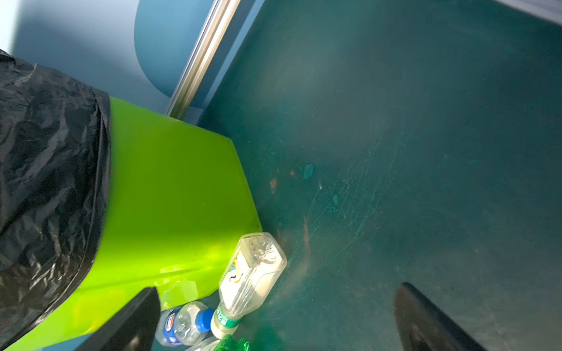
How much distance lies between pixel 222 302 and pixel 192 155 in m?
0.205

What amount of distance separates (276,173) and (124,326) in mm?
304

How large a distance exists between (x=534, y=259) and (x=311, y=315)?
0.212m

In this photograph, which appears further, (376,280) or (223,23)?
(223,23)

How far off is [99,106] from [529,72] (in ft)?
1.420

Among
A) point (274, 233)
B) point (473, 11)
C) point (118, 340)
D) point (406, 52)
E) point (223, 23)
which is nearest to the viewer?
point (118, 340)

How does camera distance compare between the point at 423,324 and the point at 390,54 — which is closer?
the point at 423,324

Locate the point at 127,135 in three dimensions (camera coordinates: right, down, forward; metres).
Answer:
(-0.197, -0.048, 0.292)

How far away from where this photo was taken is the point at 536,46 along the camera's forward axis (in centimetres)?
19.2

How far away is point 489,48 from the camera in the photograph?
0.691 feet

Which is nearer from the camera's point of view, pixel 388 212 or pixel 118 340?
pixel 118 340

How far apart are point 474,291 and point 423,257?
38 mm

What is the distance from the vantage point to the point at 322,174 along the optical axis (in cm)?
31.2

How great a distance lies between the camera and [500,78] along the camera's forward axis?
0.671ft

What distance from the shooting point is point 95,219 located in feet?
0.709

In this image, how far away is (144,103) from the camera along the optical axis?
486 millimetres

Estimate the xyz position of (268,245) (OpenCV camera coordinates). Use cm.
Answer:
(-1.8, 8.8, 33.0)

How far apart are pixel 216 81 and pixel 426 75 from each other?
1.370 ft

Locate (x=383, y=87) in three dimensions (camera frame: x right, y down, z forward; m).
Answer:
(0.114, -0.093, 0.271)

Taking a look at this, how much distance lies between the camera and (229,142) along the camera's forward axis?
45.4cm

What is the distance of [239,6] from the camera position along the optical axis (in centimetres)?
43.1

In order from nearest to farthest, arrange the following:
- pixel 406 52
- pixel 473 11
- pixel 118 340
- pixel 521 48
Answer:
pixel 118 340 → pixel 521 48 → pixel 473 11 → pixel 406 52

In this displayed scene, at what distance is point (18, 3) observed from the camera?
0.303 meters
